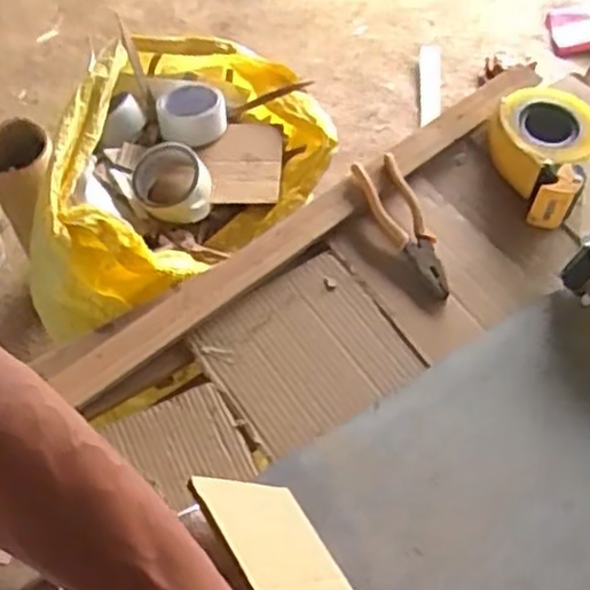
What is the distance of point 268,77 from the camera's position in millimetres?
1077

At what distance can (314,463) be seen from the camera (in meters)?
0.742

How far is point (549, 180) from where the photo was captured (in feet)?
2.880

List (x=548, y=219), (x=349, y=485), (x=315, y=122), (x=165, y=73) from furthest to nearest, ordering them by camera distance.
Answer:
1. (x=165, y=73)
2. (x=315, y=122)
3. (x=548, y=219)
4. (x=349, y=485)

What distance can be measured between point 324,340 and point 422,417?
0.133 metres

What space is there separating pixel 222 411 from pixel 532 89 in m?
0.549

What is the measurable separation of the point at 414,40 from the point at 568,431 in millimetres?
1649

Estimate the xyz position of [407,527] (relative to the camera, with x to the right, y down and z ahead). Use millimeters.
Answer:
(105, 218, 711)

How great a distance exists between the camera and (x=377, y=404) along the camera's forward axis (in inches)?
30.41

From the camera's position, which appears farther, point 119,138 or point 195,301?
point 119,138

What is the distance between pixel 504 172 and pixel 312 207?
0.233m

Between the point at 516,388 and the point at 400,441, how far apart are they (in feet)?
0.443

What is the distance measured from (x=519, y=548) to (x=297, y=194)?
489 millimetres

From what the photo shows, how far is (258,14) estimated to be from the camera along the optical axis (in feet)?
7.404

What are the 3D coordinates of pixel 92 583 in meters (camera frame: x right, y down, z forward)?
(-0.101, 0.144, 0.374)

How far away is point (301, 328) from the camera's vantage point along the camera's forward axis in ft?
2.725

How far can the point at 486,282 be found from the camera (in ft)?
2.892

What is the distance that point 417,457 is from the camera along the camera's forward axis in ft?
2.459

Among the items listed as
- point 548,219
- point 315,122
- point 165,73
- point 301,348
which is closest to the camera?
point 301,348

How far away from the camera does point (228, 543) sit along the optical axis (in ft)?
1.654

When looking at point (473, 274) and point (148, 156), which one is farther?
point (148, 156)

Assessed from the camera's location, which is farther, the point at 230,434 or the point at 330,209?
the point at 330,209

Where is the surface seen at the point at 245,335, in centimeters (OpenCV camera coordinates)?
(-5.3, 4.3, 81.8)
